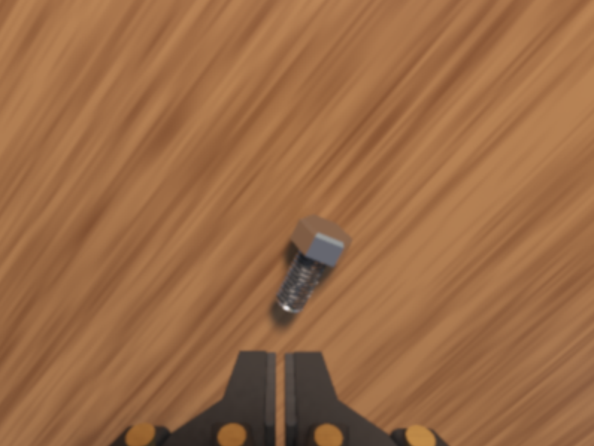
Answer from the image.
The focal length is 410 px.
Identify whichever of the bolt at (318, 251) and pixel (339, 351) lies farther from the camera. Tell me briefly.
Of the bolt at (318, 251) and pixel (339, 351), the one farther from the camera is pixel (339, 351).
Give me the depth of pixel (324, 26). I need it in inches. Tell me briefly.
Seen from the camera, pixel (324, 26) lies at a depth of 5.1 inches.
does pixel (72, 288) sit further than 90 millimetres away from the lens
yes
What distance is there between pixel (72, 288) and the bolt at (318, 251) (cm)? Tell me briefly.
Taking depth into account, pixel (72, 288) and the bolt at (318, 251) are 10.1 centimetres apart.
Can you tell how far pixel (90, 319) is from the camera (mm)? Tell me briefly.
Pixel (90, 319) lies at roughly 172 millimetres from the camera.
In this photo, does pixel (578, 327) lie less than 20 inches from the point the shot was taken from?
yes
